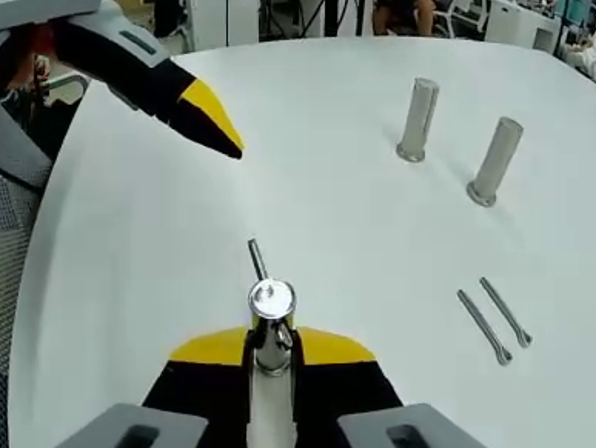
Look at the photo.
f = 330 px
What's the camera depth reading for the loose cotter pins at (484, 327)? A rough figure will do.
15 cm
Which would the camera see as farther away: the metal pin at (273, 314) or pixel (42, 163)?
pixel (42, 163)
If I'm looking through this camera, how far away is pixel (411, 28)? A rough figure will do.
172 cm
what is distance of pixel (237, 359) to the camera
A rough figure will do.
9 cm
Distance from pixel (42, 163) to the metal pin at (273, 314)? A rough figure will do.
27 cm
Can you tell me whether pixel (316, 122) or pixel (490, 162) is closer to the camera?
pixel (490, 162)
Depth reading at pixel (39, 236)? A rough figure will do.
18 cm
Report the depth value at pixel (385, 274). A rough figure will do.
18 cm
